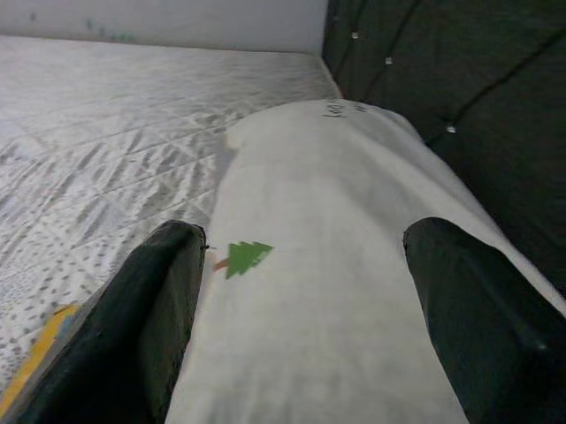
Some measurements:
So how far is the point at 539,102 from the point at 50,213, in cm? Leave out the unit. Answer: 65.0
So how far is the point at 224,267 from the point at 511,42, in cm? Leave out the unit. Answer: 37.4
So how far is the point at 244,102 from the point at 51,97, in cm? Leave out the unit. Answer: 48.1
please estimate depth for the point at 93,301
Measure in cm. Leave out the unit. Answer: 6.3
Are the camera and the point at 51,97 separated by more than 43cm? Answer: Yes
Tell which is farther away: the point at 244,102 or the point at 539,102. Answer: point at 244,102
Depth estimate for the point at 224,267, please. Measure in cm. Leave out the unit. Answer: 33.2
What's the depth of the point at 511,42 in this frame, in cm? Leave out the unit. Answer: 37.4
